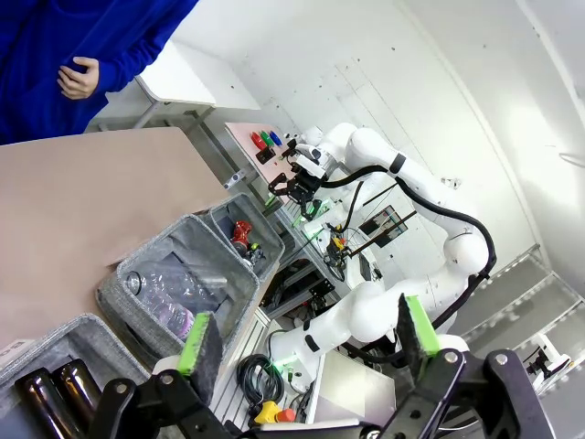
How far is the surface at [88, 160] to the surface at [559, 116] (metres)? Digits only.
2.38

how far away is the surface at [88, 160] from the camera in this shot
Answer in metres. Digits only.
0.60

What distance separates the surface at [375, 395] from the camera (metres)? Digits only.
1.10

